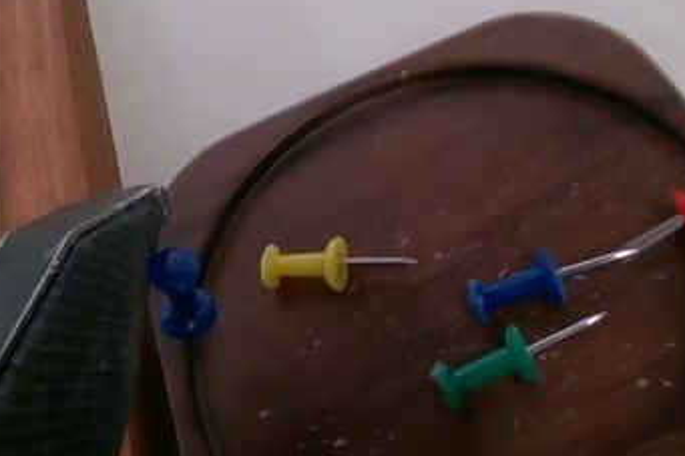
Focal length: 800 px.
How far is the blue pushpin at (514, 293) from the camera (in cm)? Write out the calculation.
Physical size ~ 1.4 cm
Edges: (476, 311), (558, 274)
Size in pixels = sqrt((558 - 476)**2 + (311 - 274)**2) = 90 px
Depth = focal length * physical size / size in pixels = 800 * 1.4 / 90 = 12.4 cm
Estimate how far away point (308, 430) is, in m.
0.119
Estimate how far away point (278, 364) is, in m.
0.127
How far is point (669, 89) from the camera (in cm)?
13.5
